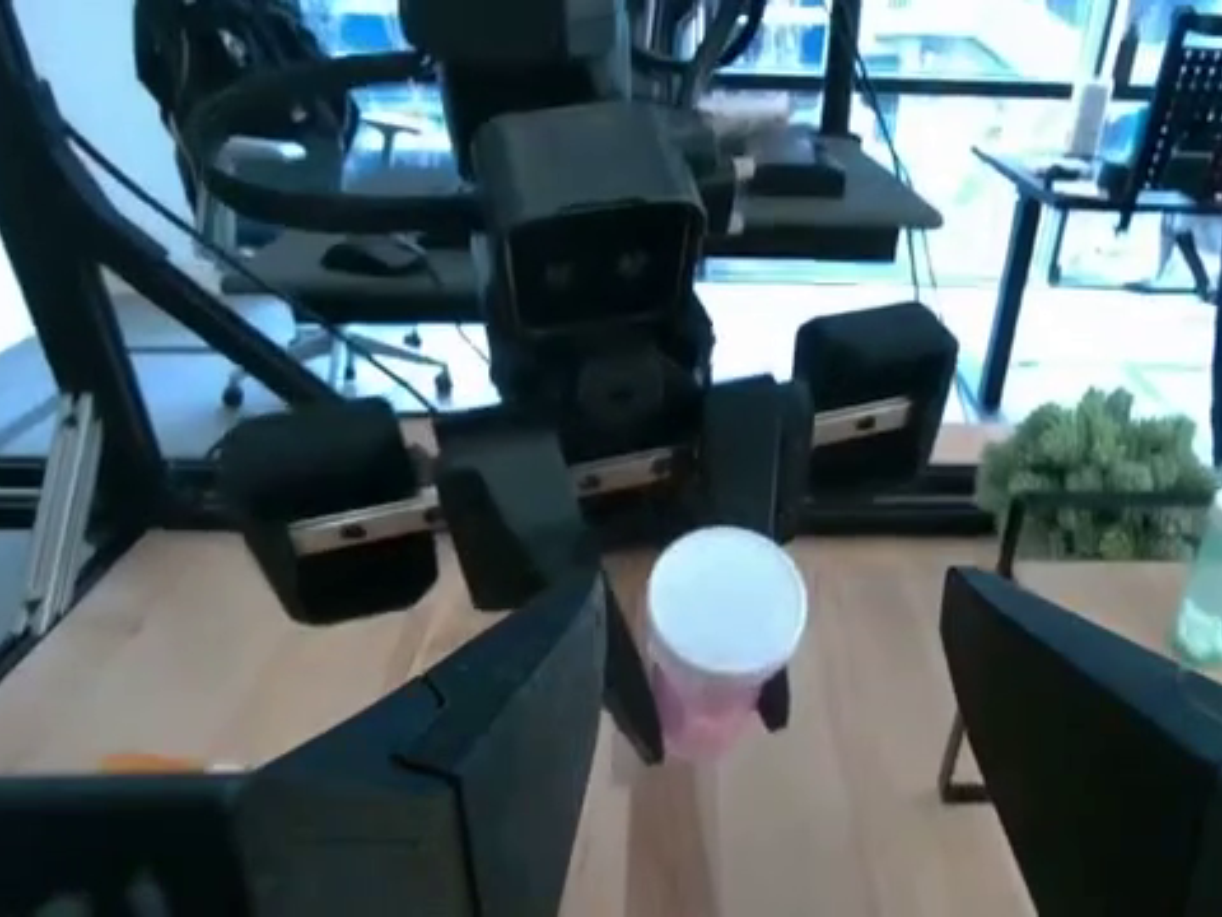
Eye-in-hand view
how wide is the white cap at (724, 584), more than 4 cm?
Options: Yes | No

No

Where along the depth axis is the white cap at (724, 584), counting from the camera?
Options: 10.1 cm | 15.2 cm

15.2 cm

